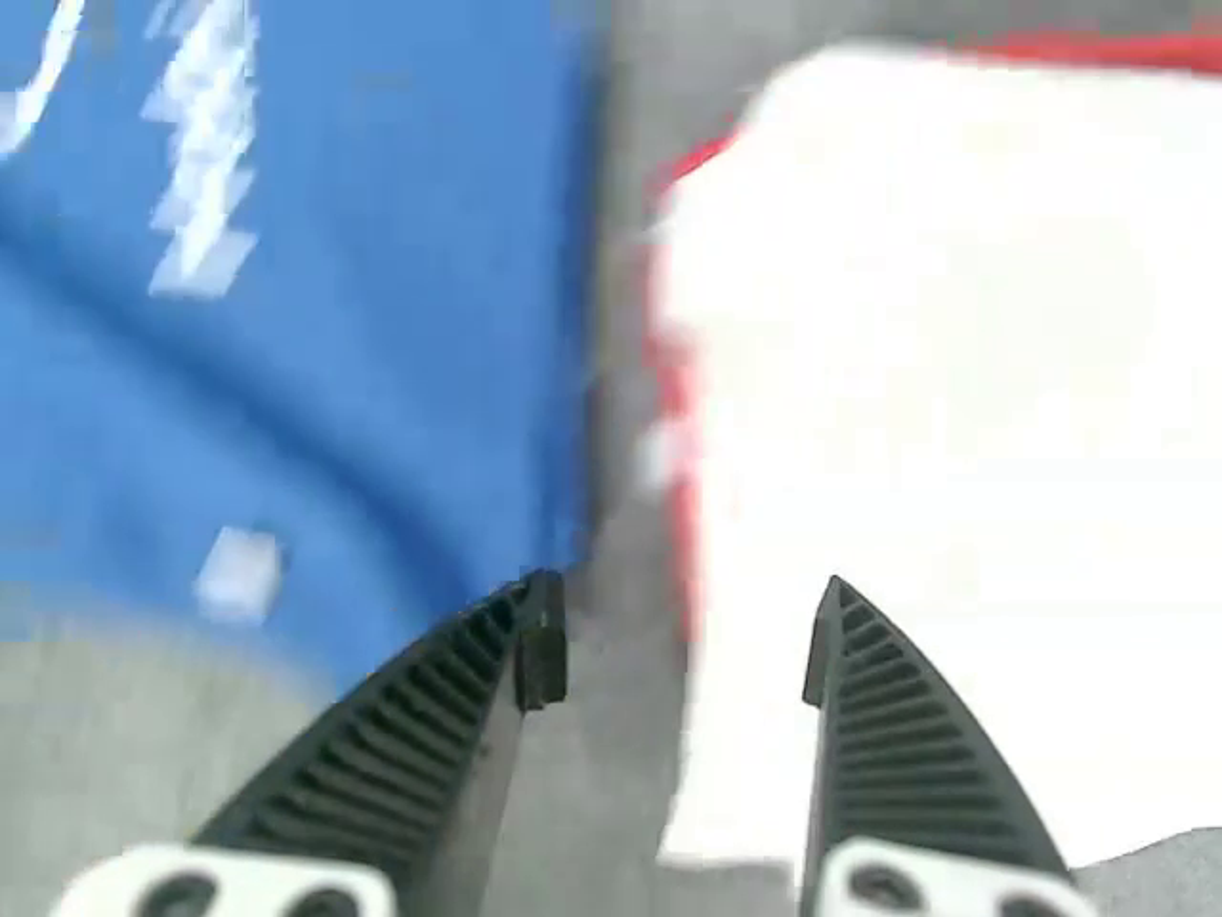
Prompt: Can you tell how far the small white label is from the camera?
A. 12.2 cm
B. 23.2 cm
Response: B

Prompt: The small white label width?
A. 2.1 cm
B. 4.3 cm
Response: A

